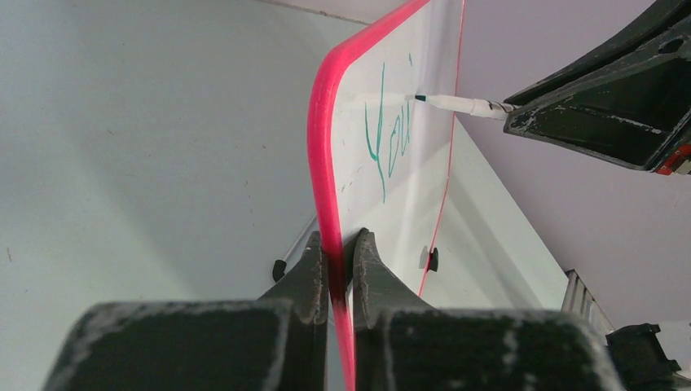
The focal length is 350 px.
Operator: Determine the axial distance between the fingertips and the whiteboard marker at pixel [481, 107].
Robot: ~95 millimeters
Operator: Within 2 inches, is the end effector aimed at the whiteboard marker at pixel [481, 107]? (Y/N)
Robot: N
